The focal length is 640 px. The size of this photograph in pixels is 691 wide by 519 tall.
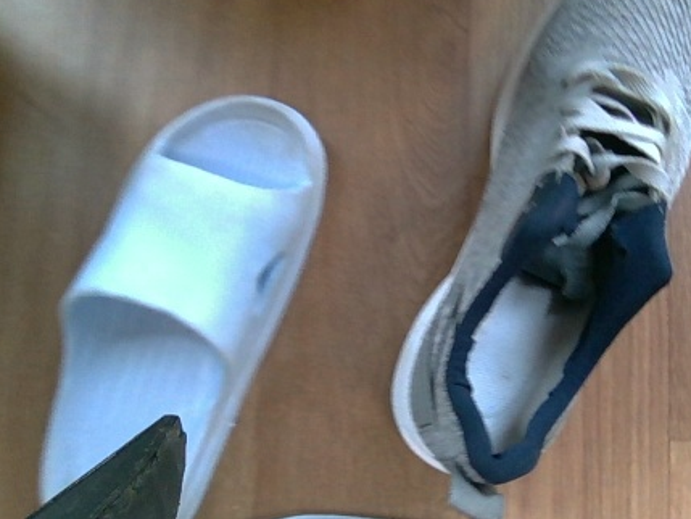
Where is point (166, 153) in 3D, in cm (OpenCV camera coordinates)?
(-9.0, -5.3, 33.7)

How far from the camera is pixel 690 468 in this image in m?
0.309

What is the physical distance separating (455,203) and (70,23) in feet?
0.798

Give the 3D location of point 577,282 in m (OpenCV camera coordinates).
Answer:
(0.097, 0.010, 0.262)

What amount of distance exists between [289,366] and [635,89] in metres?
0.211

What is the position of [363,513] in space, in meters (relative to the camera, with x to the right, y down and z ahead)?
(0.009, 0.130, 0.323)

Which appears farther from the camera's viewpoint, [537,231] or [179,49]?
[179,49]

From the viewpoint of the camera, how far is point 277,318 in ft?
1.093

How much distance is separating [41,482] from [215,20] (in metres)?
0.262

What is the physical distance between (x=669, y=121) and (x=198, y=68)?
24.6 cm

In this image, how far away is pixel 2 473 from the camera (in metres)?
0.349

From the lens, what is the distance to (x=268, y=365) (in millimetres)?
341

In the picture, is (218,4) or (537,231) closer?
(537,231)

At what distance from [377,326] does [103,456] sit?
149mm

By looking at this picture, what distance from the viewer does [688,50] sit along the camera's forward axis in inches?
11.01

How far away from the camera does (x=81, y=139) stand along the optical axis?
1.224ft

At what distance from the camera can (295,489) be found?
328 mm

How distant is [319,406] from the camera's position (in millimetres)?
334

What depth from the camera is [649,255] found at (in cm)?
21.7

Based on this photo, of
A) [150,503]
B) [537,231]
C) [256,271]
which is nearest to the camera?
[150,503]

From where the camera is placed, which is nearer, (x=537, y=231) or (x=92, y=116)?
(x=537, y=231)

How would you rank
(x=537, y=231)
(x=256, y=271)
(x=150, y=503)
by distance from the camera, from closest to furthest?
(x=150, y=503), (x=537, y=231), (x=256, y=271)

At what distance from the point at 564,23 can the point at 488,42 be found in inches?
2.57
